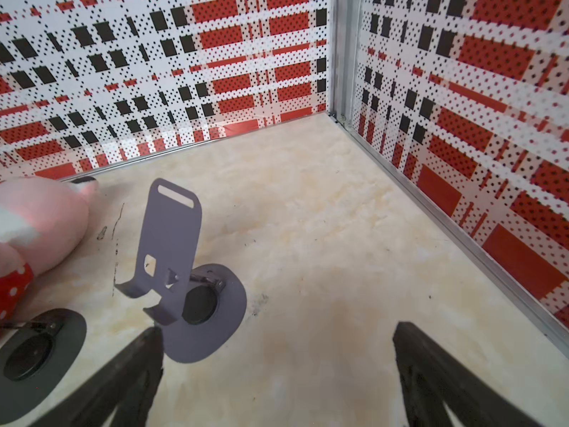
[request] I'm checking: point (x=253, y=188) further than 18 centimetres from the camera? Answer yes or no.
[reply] yes
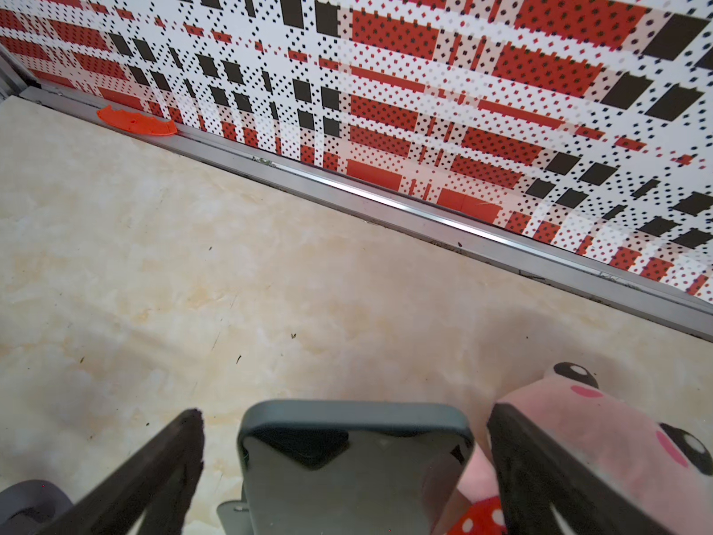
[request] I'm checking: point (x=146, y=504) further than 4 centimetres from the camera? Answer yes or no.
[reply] yes
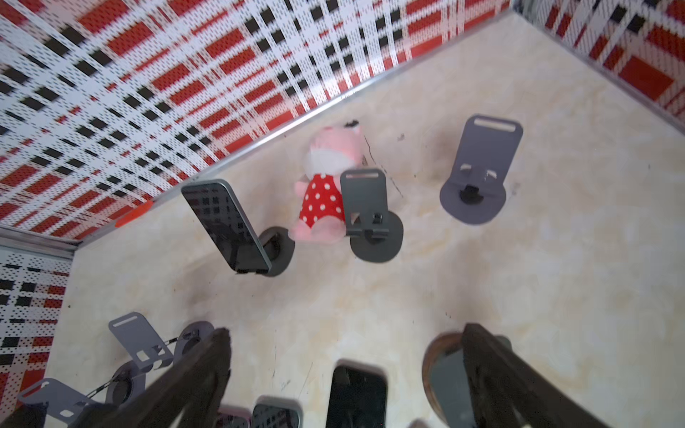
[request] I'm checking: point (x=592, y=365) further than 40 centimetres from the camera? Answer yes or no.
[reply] no
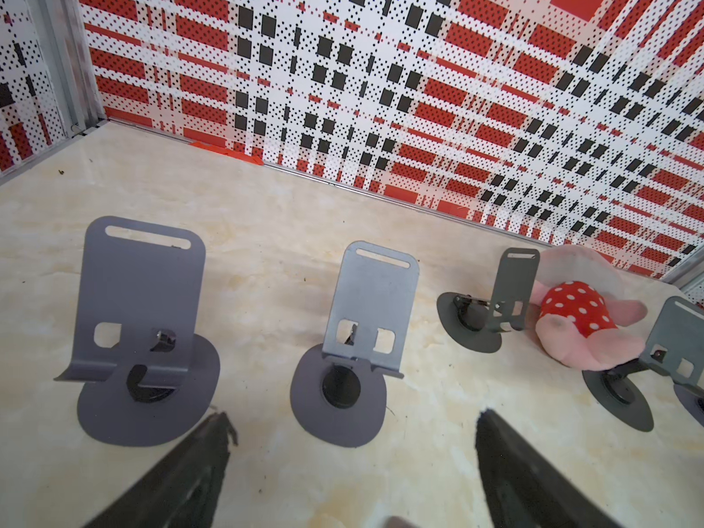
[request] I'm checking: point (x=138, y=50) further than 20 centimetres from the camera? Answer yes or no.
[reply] yes
